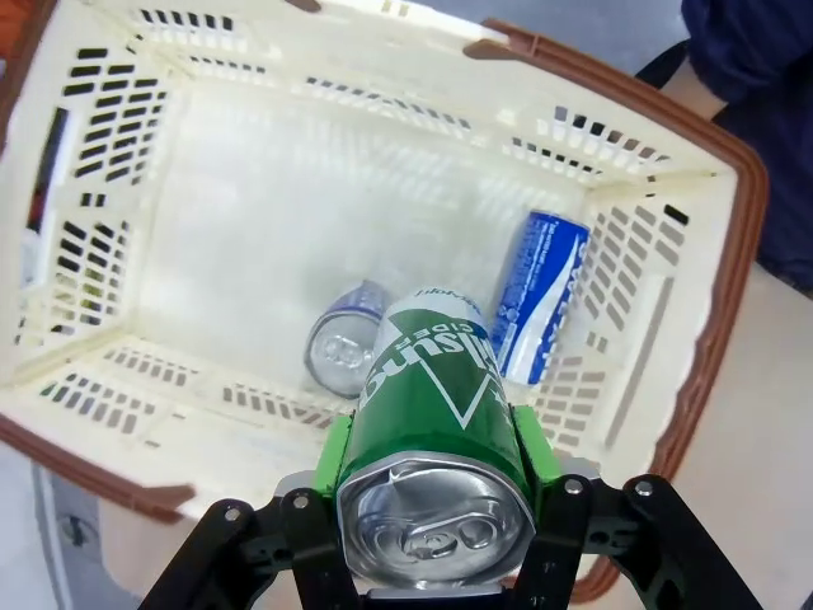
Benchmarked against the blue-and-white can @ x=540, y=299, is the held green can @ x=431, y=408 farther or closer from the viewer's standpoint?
closer
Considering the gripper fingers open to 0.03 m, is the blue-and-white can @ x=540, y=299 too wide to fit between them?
yes
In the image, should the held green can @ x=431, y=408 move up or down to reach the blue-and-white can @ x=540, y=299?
up
